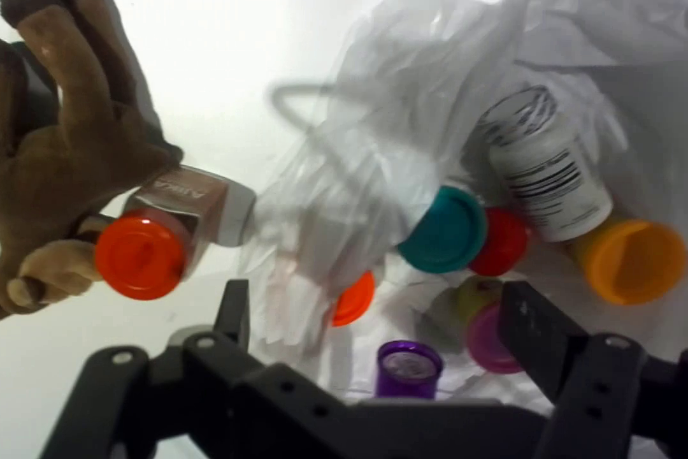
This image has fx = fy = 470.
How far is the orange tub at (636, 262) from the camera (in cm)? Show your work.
True span: about 5.4 cm
Edge pixels: (609, 219), (657, 299)
Span in pixels = sqrt((657 - 609)^2 + (299 - 219)^2) = 93 px
Depth = focal length * true span / span in pixels = 470 * 5.4 / 93 = 27.3 cm
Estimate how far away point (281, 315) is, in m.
0.269
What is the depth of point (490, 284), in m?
0.315
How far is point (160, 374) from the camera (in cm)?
11.0
